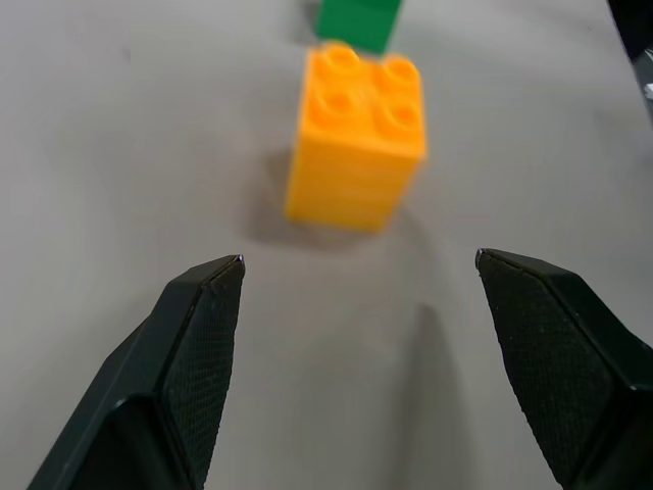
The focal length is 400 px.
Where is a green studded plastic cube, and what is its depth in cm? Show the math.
Pixel: (356, 20)
Endpoints: (315, 27), (394, 27)
Apparent size = 394 - 315 = 79 px
Physical size ≈ 3.2 cm
Distance from the camera = focal length * physical size / apparent size = 400 * 3.2 / 79 = 16.2 cm
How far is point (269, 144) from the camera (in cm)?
13.3
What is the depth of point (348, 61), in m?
0.11
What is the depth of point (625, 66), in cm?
20.3
